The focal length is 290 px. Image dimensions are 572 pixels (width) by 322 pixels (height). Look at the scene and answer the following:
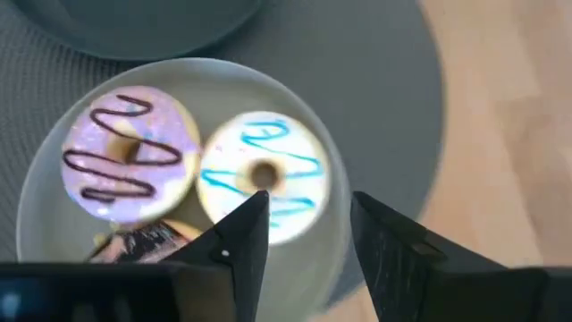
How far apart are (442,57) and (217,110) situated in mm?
188

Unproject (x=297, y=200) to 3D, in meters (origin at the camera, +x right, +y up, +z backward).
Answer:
(0.007, -0.023, -0.173)

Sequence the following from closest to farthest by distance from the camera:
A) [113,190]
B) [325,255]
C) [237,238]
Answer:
[237,238] → [113,190] → [325,255]

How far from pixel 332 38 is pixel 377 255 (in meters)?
0.20

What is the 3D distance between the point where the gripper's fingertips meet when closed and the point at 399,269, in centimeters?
4.3

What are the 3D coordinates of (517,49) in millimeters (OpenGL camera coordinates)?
(198, 96, -246)

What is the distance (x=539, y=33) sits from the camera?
0.25m

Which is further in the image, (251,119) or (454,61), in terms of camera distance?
(454,61)

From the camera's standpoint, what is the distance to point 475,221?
21.7 cm

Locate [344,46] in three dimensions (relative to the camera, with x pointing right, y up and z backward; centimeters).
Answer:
(4.7, 9.2, -23.2)

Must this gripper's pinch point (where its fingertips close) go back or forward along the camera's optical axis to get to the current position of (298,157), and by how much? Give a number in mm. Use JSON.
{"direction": "forward", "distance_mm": 69}

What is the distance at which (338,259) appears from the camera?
18.4 centimetres

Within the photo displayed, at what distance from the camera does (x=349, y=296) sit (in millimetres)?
199

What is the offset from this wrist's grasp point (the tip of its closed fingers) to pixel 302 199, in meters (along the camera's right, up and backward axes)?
(0.000, -0.004, -0.064)

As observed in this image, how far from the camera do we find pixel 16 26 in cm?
21.3

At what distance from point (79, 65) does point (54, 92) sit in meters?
0.03

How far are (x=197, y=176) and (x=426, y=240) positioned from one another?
134 mm

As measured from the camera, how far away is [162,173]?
0.545 feet

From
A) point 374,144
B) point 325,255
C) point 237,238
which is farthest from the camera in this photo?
point 374,144

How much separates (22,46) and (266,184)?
208 mm

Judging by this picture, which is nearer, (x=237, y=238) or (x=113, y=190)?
(x=237, y=238)

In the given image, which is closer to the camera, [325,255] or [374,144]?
[325,255]

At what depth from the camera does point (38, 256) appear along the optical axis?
171mm

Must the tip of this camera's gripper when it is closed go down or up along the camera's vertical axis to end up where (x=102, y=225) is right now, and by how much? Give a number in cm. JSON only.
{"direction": "down", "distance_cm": 2.4}

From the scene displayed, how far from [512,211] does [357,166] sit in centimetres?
12.5

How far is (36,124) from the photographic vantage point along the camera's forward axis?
20.1 cm

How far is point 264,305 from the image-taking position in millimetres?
188
